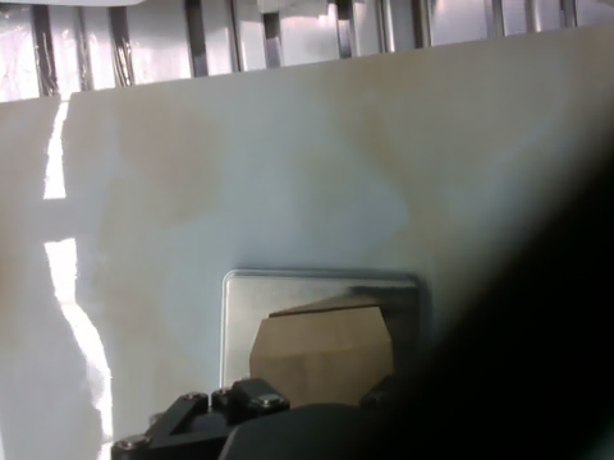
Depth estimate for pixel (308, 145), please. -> 31.2 cm.
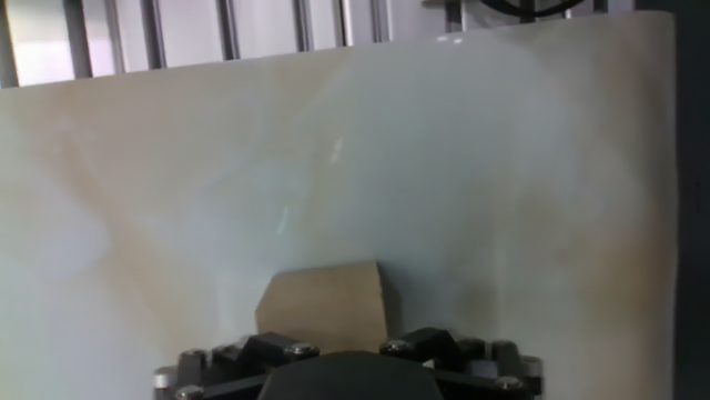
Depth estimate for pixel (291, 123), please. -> 27.6 cm.
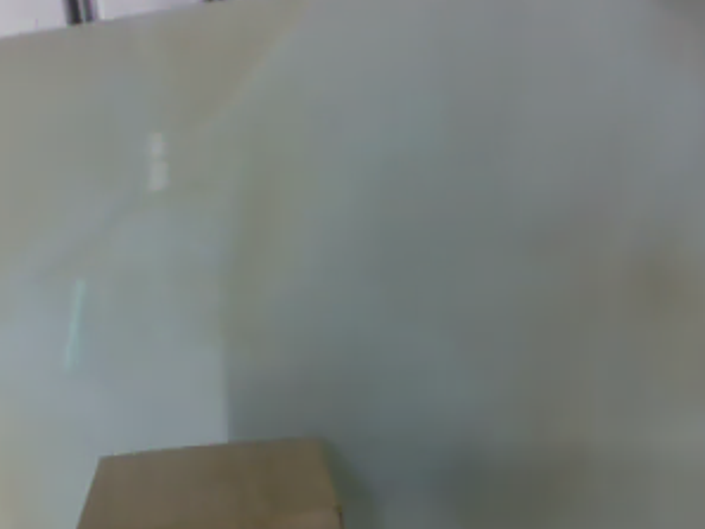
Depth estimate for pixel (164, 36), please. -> 30.8 cm.
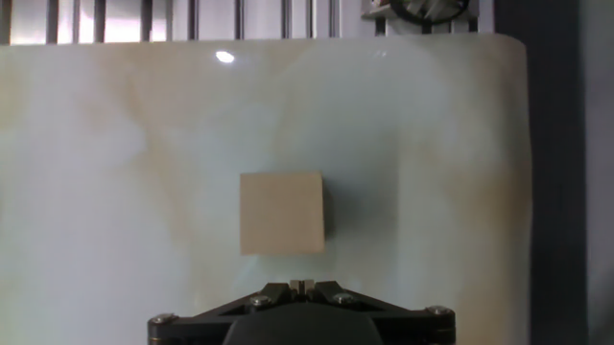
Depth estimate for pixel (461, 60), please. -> 37.7 cm.
